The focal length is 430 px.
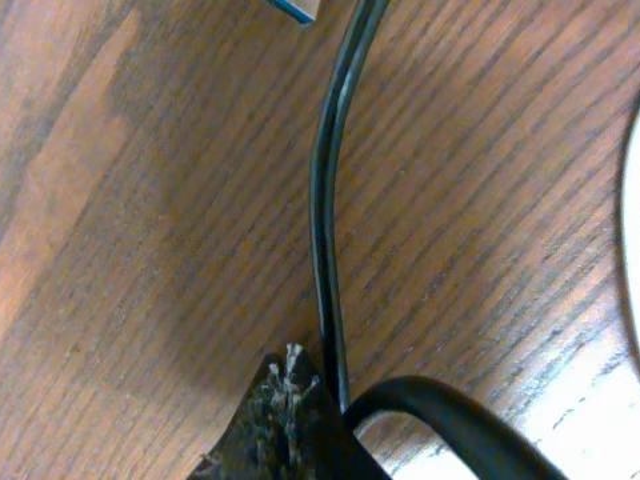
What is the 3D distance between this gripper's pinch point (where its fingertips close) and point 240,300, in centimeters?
2.4

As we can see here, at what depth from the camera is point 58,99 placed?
0.11 metres

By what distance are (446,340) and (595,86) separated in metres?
0.06

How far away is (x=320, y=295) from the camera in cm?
9.7

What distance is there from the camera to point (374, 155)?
0.305 ft

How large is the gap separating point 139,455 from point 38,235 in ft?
0.21

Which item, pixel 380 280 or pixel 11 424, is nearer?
pixel 380 280

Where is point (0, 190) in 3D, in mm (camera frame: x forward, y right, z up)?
(112, -88, 14)

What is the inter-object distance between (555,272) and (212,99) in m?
0.08

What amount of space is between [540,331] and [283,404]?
5.4 centimetres

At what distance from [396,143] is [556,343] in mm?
51

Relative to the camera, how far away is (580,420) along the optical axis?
0.09 meters

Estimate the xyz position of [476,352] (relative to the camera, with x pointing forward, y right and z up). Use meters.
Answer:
(0.093, 0.032, -0.024)

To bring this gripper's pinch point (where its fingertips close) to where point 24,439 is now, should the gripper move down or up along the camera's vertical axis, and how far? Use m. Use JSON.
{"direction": "down", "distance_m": 0.024}

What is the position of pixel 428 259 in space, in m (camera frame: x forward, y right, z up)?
(0.093, 0.022, -0.004)

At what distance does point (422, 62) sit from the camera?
0.09m

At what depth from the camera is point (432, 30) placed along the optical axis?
88 mm

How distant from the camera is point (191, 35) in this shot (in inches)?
3.83

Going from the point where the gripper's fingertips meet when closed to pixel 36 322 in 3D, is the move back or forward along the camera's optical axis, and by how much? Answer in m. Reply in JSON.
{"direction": "forward", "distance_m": 0.020}

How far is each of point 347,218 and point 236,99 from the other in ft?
0.12

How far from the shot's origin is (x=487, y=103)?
0.09 m

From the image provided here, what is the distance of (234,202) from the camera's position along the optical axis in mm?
99

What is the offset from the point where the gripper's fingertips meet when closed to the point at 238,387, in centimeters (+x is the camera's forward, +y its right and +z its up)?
(1.0, -1.2, -0.1)

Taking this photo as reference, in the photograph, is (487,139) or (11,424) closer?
(487,139)

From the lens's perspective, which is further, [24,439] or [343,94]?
[24,439]
